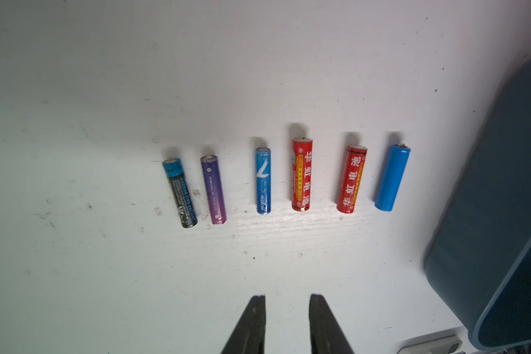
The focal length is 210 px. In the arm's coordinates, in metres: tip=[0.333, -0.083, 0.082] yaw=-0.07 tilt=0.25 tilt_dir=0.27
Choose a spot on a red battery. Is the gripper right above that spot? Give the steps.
Red battery: pixel (356, 151)
Where the gripper would land: (267, 219)
Gap right in the image ≈ 0.061 m
Gap up in the image ≈ 0.049 m
Image right, in the arm's axes = (cos(yaw), sin(yaw)) = (cos(-0.07), sin(-0.07)) = (0.998, -0.070)
Image up, in the arm's axes = (-sin(yaw), cos(yaw)) = (0.070, 0.998)
Move = gap right × image right + gap up × image up = 0.061 × (0.998, -0.070) + 0.049 × (0.070, 0.998) = (0.064, 0.045) m
Goal = tip + move = (0.333, -0.083) + (0.064, 0.045) = (0.397, -0.038) m
Length of the move = √(0.064² + 0.045²) = 0.078 m
Lined up (within 0.02 m)? 0.078 ≥ 0.02, so no
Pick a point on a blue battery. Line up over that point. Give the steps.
Blue battery: pixel (398, 156)
Where the gripper would land: (267, 219)
Gap right in the image ≈ 0.095 m
Gap up in the image ≈ 0.044 m
Image right, in the arm's axes = (cos(yaw), sin(yaw)) = (cos(-0.07), sin(-0.07)) = (0.998, -0.070)
Image up, in the arm's axes = (-sin(yaw), cos(yaw)) = (0.070, 0.998)
Move = gap right × image right + gap up × image up = 0.095 × (0.998, -0.070) + 0.044 × (0.070, 0.998) = (0.098, 0.037) m
Goal = tip + move = (0.333, -0.083) + (0.098, 0.037) = (0.431, -0.046) m
Length of the move = √(0.098² + 0.037²) = 0.105 m
Already lined up (within 0.02 m)? 0.105 ≥ 0.02, so no
